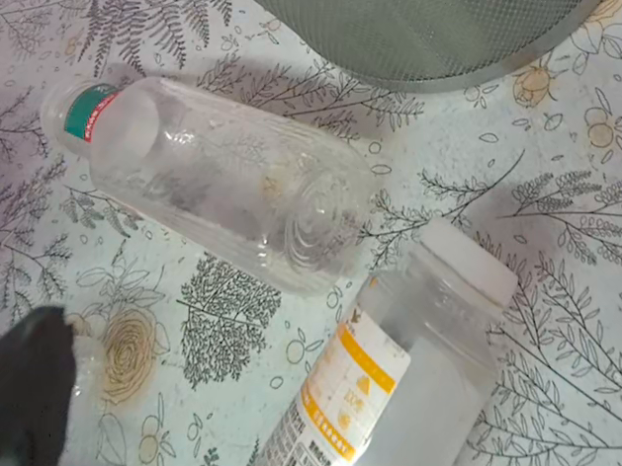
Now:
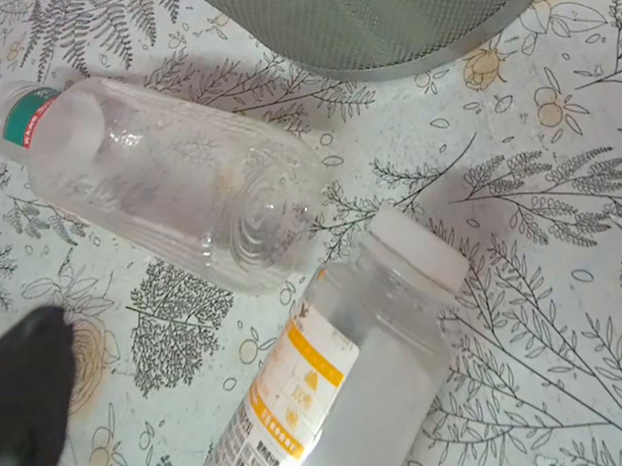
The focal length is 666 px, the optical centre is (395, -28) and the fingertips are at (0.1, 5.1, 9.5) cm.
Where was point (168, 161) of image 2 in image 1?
[219, 161]
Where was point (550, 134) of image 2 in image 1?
[600, 155]
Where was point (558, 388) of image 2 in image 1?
[604, 409]
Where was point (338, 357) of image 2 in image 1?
[390, 364]
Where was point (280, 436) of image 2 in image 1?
[332, 438]
